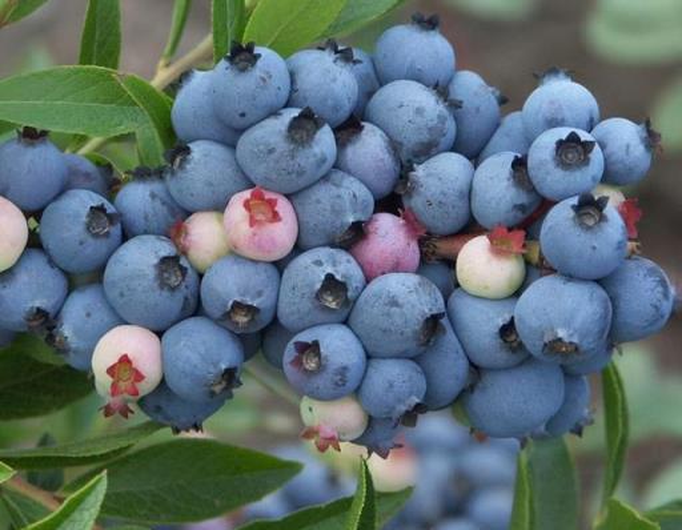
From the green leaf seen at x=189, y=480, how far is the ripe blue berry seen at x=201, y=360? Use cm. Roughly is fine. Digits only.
7
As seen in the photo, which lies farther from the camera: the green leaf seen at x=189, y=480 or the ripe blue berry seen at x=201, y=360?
green leaf
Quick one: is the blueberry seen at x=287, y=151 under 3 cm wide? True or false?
true
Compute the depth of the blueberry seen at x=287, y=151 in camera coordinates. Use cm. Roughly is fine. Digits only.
33
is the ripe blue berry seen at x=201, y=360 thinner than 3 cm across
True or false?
true
